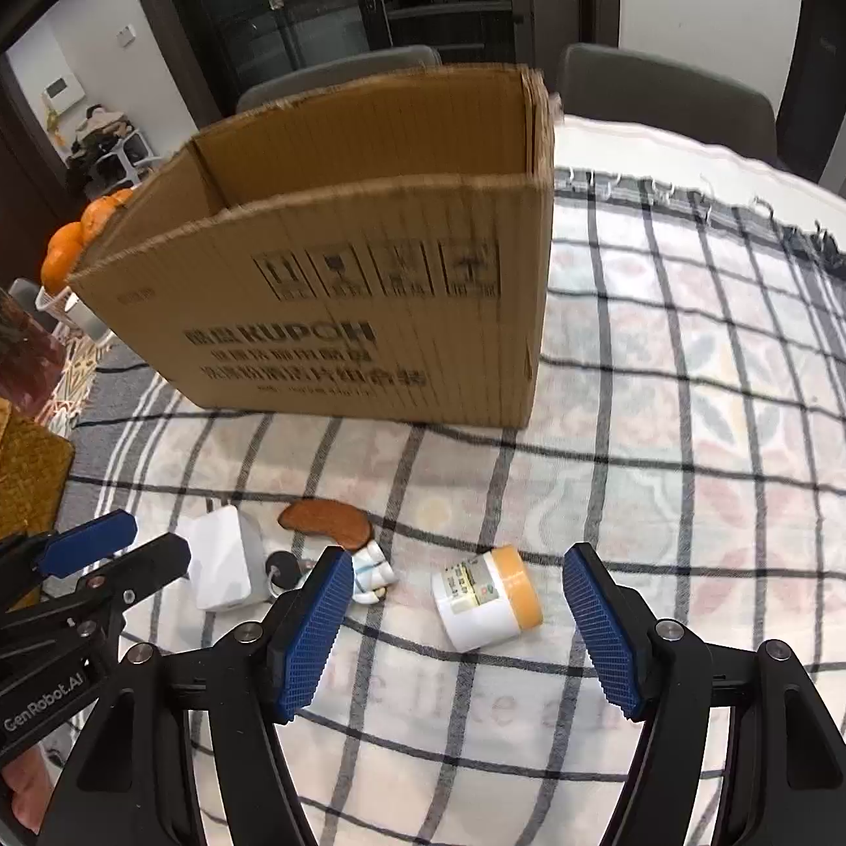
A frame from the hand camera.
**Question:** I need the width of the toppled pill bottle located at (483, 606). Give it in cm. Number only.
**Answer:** 3.9

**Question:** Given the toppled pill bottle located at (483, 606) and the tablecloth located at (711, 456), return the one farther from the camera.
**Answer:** tablecloth

